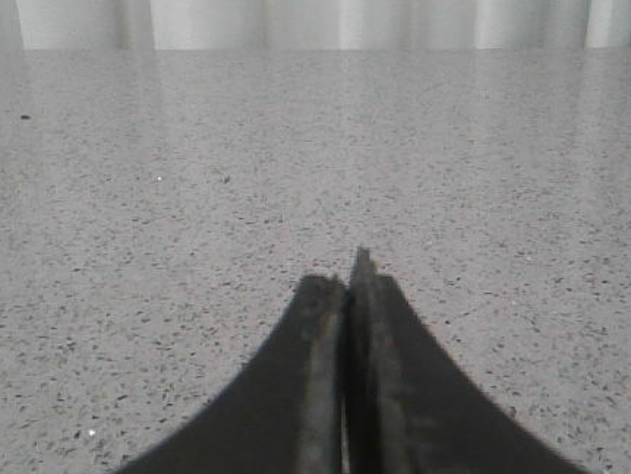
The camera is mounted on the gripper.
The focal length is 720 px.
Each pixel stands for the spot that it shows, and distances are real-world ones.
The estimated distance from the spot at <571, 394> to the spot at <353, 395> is 15.3 centimeters.
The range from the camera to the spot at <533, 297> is 28.6 centimeters.
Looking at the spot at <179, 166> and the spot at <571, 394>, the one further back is the spot at <179, 166>.
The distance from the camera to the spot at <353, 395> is 10.6 centimeters.
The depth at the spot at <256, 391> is 8.4 centimeters.
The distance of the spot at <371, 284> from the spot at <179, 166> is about 32.3 centimeters.
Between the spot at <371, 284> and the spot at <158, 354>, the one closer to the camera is the spot at <371, 284>.
